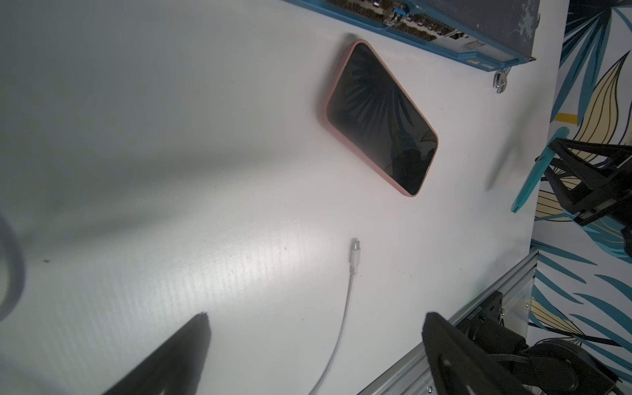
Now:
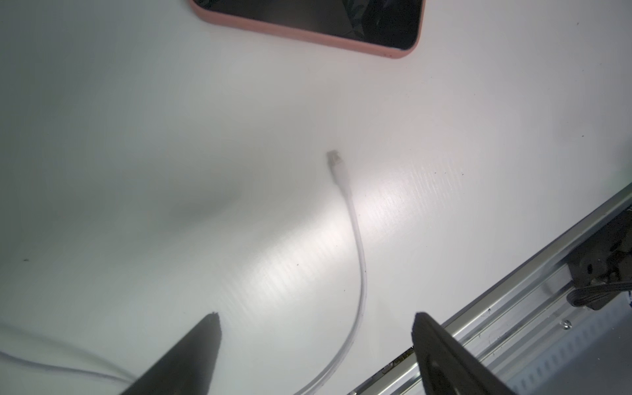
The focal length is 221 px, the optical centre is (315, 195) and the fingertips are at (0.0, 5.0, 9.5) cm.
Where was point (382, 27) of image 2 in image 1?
[406, 178]
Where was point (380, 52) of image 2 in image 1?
[400, 191]
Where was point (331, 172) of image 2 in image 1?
[350, 253]
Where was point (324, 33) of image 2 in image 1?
[380, 168]
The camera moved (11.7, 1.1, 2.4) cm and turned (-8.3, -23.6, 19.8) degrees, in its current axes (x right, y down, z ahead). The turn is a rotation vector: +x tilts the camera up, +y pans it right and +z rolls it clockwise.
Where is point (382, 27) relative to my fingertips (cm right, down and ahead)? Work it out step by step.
Same point in image 1: (406, 178)
Lens distortion: small
Without the rotation = (406, 178) rotated by (8.3, 23.6, -19.8) degrees = (525, 74)
Disparity in x = 525 - 382 = 143 px
Pixels from centre = 525 - 315 = 210 px
Depth = (focal length · move right - pixels from centre · move ahead) / disparity = (221 · 11.7 - 210 · 2.4) / 143 = (2585.7 - 504) / 143 = 2081.7 / 143 = 14.6 cm
Right of the camera ≈ 4.4 cm
Down from the camera ≈ -10.4 cm
From the fingertips = (right, down, depth) - fingertips = (4.4, -10.4, 14.6) - (0.0, 5.0, 9.5) = (4.4, -15.4, 5.1) cm
Between the fingers? no
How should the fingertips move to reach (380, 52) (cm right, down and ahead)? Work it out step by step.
Same point in image 1: (400, 191)
Lens distortion: small
Without the rotation = (400, 191) rotated by (8.3, 23.6, -19.8) degrees = (520, 95)
Disparity in x = 520 - 380 = 140 px
Pixels from centre = 520 - 315 = 205 px
Depth = (focal length · move right - pixels from centre · move ahead) / disparity = (221 · 11.7 - 205 · 2.4) / 140 = (2585.7 - 492) / 140 = 2093.7 / 140 = 15.0 cm
Right of the camera ≈ 4.4 cm
Down from the camera ≈ -9.1 cm
From the fingertips = (right, down, depth) - fingertips = (4.4, -9.1, 15.0) - (0.0, 5.0, 9.5) = (4.4, -14.1, 5.5) cm
Between the fingers? no
